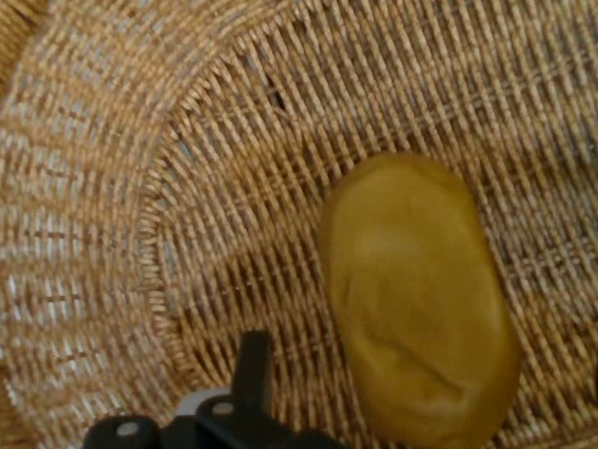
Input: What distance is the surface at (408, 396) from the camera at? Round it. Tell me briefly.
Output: 8 inches from the camera.
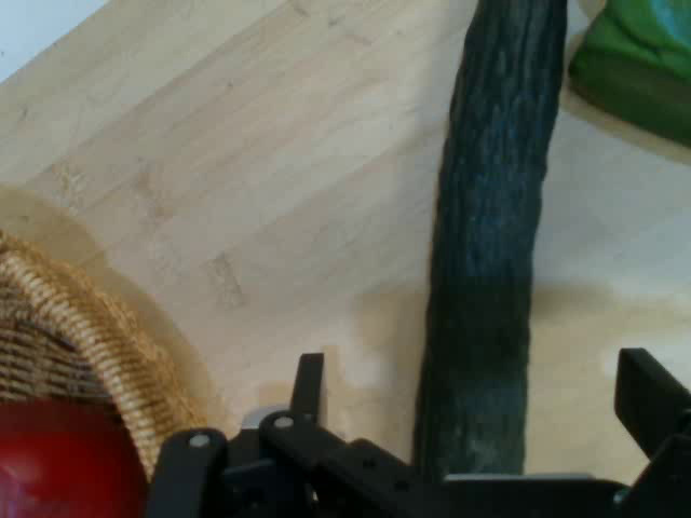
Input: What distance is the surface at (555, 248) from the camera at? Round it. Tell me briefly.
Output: 9 inches from the camera.
